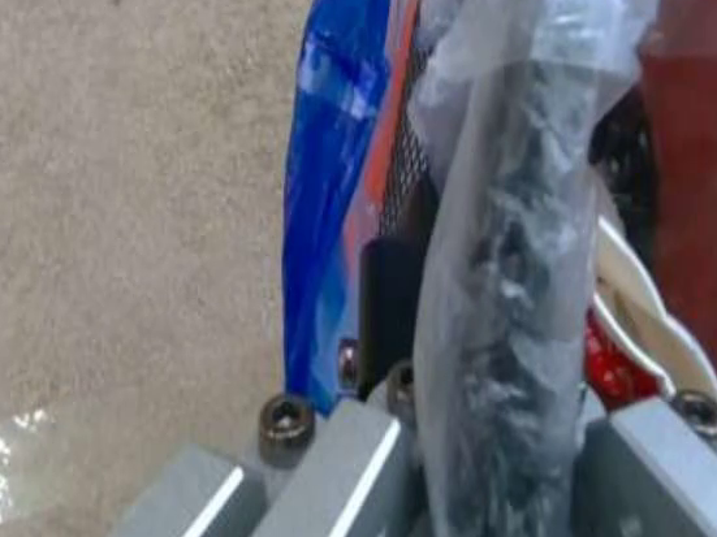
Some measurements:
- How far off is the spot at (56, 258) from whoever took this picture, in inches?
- 15.2 inches
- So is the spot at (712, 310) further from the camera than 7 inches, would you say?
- yes
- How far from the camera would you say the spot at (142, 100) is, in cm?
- 40.6 centimeters
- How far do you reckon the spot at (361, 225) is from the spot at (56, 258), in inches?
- 11.8 inches
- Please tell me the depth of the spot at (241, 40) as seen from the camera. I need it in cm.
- 42.6 centimeters
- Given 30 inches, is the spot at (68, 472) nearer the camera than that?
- yes
